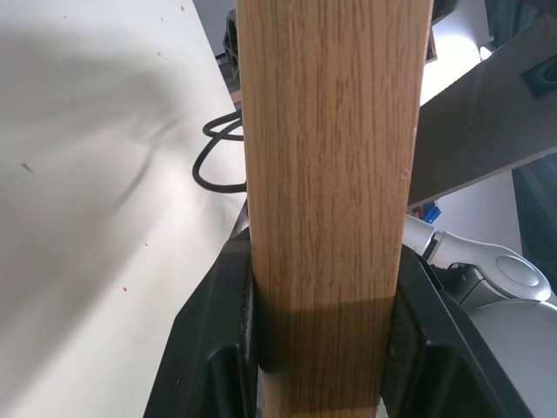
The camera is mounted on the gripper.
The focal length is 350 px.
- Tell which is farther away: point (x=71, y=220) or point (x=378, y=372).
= point (x=71, y=220)
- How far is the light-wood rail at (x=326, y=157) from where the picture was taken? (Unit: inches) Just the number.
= 2.4
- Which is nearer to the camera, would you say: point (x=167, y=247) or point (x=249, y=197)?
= point (x=249, y=197)
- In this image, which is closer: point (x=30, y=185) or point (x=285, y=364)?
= point (x=285, y=364)
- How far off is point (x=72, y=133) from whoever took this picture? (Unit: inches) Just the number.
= 8.2
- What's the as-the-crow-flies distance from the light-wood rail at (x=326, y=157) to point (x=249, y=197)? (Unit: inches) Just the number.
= 0.7
